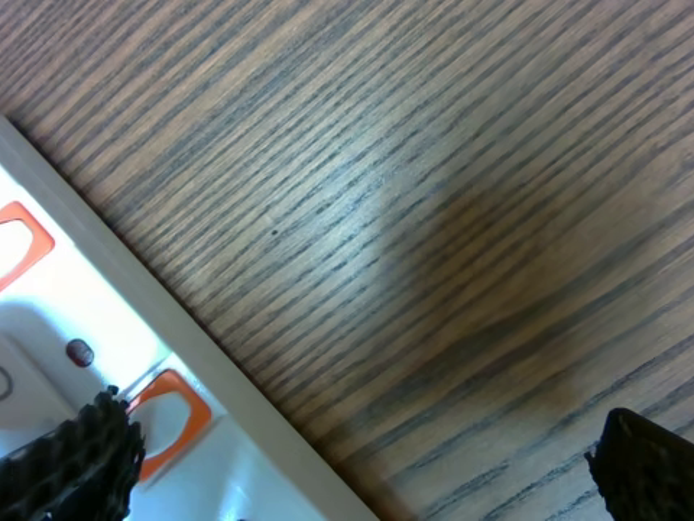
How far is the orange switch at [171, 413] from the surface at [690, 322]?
Approx. 0.124 metres.

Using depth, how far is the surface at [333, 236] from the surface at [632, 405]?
Approx. 0.085 metres.

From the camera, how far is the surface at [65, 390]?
Approx. 0.107 metres.

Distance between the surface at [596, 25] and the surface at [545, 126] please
Approx. 0.026 metres.

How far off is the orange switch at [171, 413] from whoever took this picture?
Approx. 0.110 metres.

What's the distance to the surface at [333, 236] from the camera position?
Approx. 0.123 metres.

